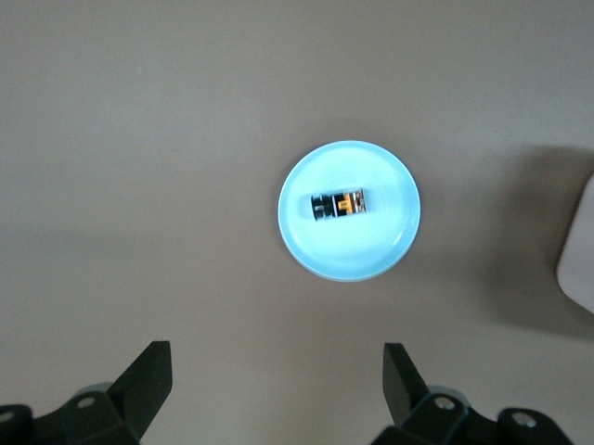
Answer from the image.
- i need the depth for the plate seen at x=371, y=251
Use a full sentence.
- From the viewpoint of this photo, the plate seen at x=371, y=251 is 494 millimeters away.
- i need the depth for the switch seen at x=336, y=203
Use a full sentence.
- From the viewpoint of this photo, the switch seen at x=336, y=203 is 451 millimeters away.
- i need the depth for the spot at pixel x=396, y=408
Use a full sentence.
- From the viewpoint of this photo, the spot at pixel x=396, y=408 is 130 millimeters away.
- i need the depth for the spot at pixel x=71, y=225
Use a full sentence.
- From the viewpoint of this photo, the spot at pixel x=71, y=225 is 507 millimeters away.
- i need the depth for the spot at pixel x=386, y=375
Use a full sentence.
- From the viewpoint of this photo, the spot at pixel x=386, y=375 is 143 millimeters away.
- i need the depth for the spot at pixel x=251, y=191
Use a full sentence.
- From the viewpoint of this photo, the spot at pixel x=251, y=191 is 490 millimeters away.
